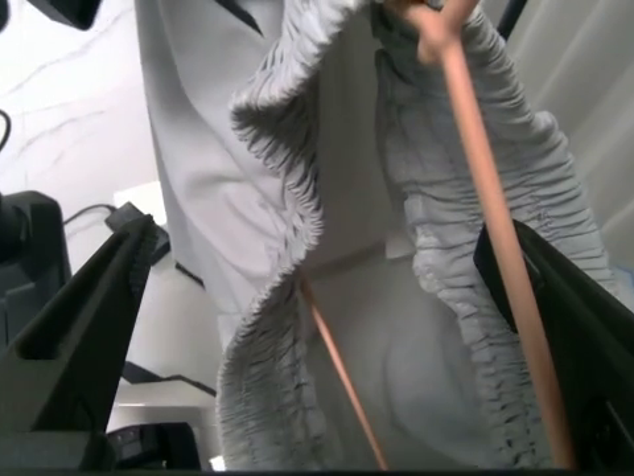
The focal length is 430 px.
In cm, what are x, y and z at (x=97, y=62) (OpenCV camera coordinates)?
(-81.9, -65.3, 152.3)

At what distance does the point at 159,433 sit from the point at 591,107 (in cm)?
132.6

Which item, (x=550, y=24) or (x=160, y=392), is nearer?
(x=160, y=392)

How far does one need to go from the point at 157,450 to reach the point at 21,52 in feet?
5.166

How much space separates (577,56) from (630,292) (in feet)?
2.125

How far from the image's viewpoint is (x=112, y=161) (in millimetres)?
1320

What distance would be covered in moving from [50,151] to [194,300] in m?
0.719

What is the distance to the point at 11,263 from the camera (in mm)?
472

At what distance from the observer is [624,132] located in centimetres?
112.2

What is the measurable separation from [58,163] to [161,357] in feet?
2.399

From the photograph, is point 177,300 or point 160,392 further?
point 177,300

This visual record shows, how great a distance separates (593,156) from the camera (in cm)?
122.0

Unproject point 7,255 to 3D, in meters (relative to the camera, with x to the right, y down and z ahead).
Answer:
(-0.362, 0.021, 0.470)

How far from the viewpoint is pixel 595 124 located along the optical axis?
1215mm

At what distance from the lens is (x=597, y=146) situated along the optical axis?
120.9 cm

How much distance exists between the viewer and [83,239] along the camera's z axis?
118.1 centimetres

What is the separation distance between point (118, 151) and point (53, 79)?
0.435 meters

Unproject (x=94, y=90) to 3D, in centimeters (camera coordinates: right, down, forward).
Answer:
(-79.1, -52.4, 145.3)

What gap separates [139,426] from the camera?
71.2 cm

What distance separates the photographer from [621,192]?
3.928 ft
